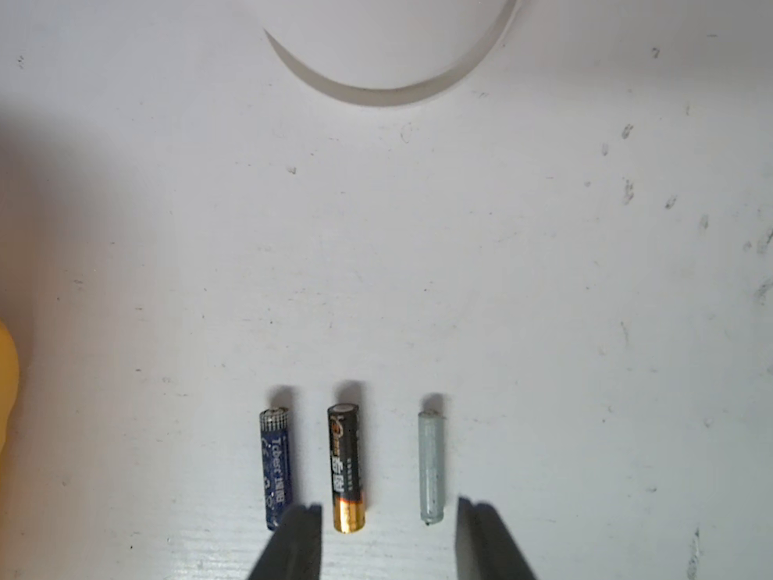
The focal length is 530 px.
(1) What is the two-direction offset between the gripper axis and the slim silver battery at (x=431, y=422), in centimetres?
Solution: right by 2.1 centimetres / down by 8.4 centimetres
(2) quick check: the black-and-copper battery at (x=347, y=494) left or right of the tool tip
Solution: left
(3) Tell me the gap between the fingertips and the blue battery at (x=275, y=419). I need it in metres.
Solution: 0.148 metres
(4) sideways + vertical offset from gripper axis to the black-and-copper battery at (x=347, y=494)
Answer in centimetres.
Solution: left by 1.5 centimetres / down by 10.9 centimetres
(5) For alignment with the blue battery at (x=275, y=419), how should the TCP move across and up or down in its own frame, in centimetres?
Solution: left by 4.8 centimetres / down by 8.6 centimetres
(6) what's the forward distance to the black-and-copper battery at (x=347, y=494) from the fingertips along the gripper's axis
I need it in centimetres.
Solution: 9.4 centimetres
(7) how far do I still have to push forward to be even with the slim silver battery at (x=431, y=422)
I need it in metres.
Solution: 0.109 metres
